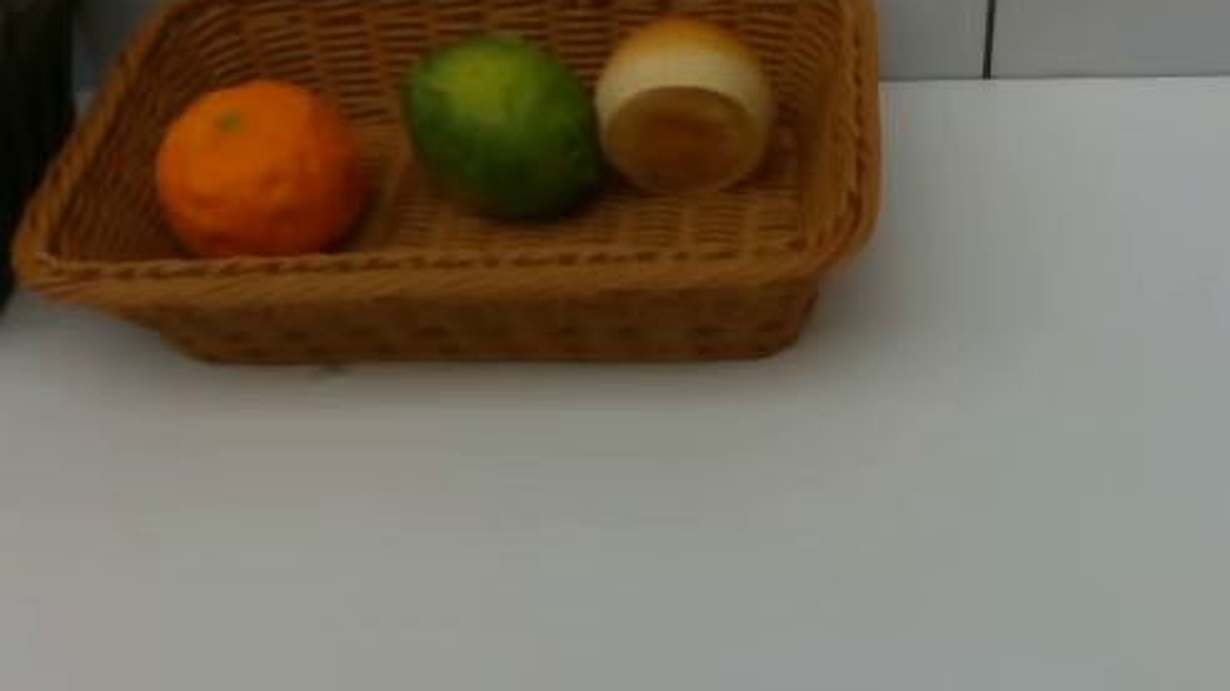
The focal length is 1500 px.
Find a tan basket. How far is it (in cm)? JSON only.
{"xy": [634, 278], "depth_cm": 49.7}
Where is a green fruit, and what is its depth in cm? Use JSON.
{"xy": [502, 125], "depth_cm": 56.5}
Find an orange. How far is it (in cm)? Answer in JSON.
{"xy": [258, 165], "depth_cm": 56.7}
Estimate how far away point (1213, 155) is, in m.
0.624
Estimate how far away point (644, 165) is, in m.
0.598
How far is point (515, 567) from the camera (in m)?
0.487
